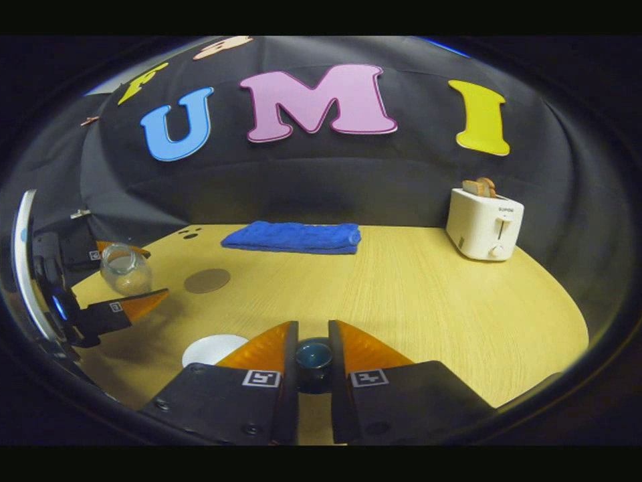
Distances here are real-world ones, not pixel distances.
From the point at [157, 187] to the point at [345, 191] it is 0.654 metres.
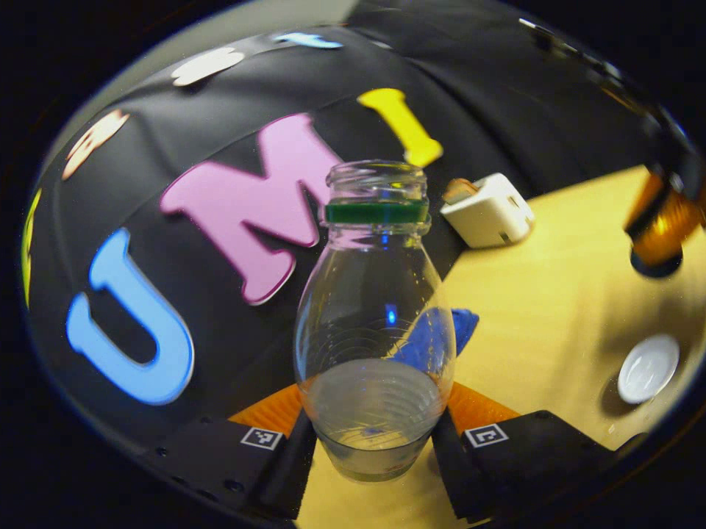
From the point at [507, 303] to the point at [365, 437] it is 0.416 metres.
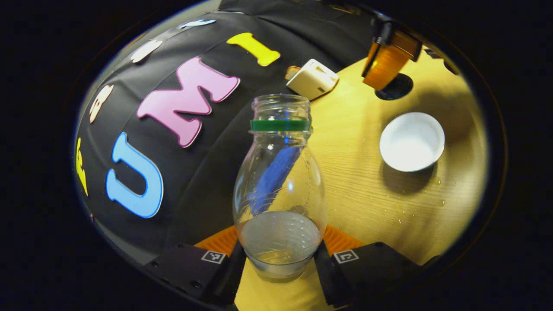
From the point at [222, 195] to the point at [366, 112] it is 0.512 metres.
